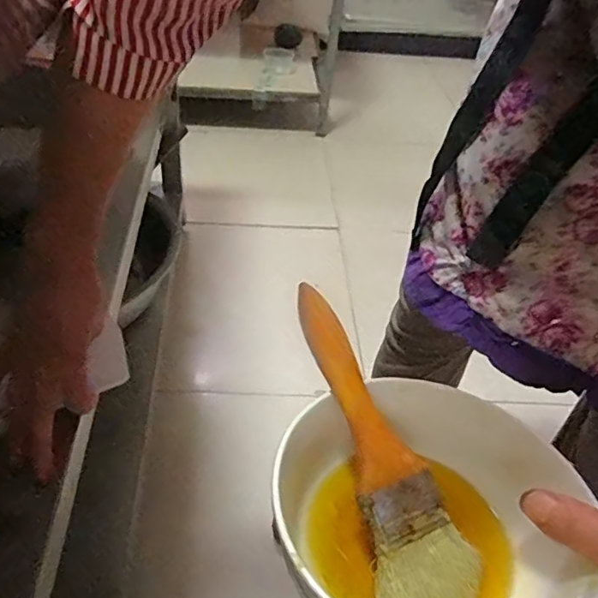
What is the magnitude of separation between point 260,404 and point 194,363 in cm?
18.4

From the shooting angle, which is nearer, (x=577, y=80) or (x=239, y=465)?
(x=577, y=80)

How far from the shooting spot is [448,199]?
55.0 cm

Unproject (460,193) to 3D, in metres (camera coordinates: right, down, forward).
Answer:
(0.154, -0.101, 0.520)

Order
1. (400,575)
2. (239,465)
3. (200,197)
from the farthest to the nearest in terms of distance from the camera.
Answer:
1. (200,197)
2. (239,465)
3. (400,575)

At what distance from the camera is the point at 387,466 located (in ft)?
0.853

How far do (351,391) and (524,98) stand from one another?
339 mm

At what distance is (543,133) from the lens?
18.08 inches

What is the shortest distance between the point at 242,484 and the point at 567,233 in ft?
2.143

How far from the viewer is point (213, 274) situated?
52.58 inches

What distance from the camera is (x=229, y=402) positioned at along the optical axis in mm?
1023

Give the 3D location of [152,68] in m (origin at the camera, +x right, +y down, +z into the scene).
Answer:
(-0.091, -0.144, 0.329)

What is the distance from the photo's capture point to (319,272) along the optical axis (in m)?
1.367

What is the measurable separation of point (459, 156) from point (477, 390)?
0.690 meters

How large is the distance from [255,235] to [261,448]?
702 mm

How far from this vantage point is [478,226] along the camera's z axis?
0.518m

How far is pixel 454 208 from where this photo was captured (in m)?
0.545

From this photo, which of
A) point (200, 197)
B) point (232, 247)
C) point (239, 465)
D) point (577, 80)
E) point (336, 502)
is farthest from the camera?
point (200, 197)

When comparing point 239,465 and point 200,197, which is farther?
point 200,197

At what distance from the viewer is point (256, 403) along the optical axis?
40.44 inches

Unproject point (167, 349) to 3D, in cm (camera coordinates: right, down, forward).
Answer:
(-28.7, 10.9, 112.4)

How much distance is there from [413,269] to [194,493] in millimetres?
555
